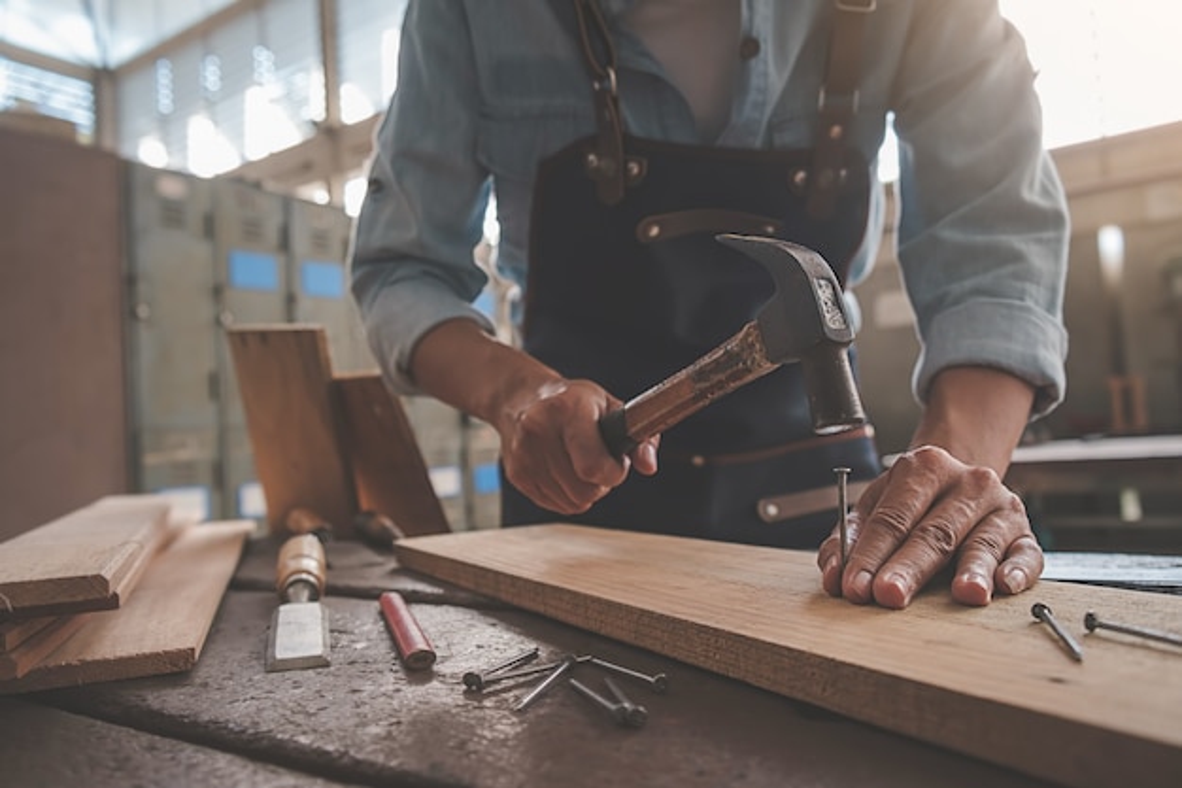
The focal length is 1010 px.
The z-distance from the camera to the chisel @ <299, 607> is 566 mm.
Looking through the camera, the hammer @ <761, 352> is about 521 mm away.
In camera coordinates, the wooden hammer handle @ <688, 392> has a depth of 564 mm.
